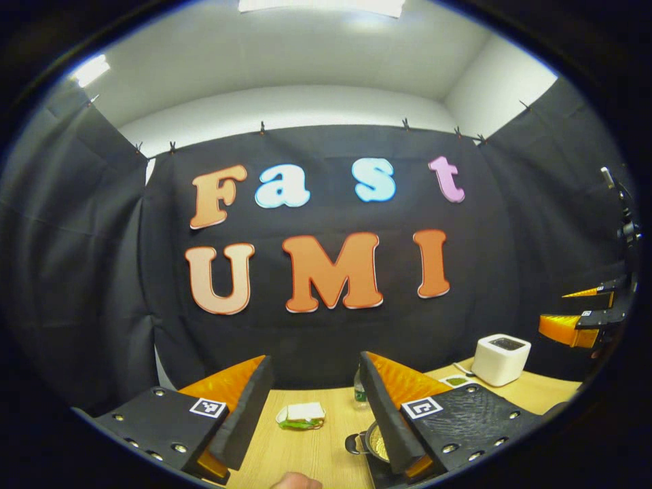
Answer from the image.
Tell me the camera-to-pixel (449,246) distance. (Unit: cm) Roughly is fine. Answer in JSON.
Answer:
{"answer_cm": 74}
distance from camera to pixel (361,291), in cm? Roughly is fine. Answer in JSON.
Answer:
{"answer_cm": 70}
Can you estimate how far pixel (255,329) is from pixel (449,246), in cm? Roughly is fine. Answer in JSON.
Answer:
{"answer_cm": 79}
